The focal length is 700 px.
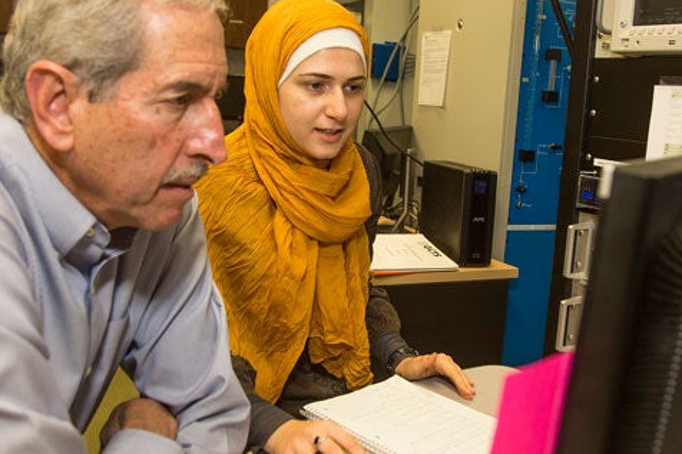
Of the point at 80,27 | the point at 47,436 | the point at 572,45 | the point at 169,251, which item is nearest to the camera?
the point at 47,436

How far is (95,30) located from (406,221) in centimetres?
209

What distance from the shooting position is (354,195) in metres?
1.53

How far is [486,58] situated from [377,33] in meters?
0.82

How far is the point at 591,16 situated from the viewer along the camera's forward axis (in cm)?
128

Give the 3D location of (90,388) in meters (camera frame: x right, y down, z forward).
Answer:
(-0.31, 0.20, 0.88)

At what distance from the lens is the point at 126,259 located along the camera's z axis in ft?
2.87

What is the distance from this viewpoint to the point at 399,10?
3.01 meters

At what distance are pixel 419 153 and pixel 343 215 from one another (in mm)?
1322

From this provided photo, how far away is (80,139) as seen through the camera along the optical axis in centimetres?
75

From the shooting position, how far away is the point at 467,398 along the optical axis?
1126mm

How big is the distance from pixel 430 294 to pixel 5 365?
1627 mm

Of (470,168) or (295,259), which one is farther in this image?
(470,168)

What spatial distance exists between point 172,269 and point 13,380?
359 mm

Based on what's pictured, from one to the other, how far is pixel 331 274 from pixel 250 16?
3226mm

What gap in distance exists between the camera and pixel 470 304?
85.9 inches

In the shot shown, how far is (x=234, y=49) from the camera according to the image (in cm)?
452

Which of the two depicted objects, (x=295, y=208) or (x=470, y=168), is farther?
(x=470, y=168)

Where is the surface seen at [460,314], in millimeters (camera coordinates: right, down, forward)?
(377, 273, 2180)

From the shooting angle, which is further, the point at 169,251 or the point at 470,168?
the point at 470,168

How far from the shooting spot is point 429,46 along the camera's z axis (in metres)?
2.62

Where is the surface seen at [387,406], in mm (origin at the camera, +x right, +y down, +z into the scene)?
(71, 270, 1057)

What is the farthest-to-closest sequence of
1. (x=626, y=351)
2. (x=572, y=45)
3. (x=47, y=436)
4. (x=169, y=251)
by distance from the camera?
(x=572, y=45)
(x=169, y=251)
(x=47, y=436)
(x=626, y=351)
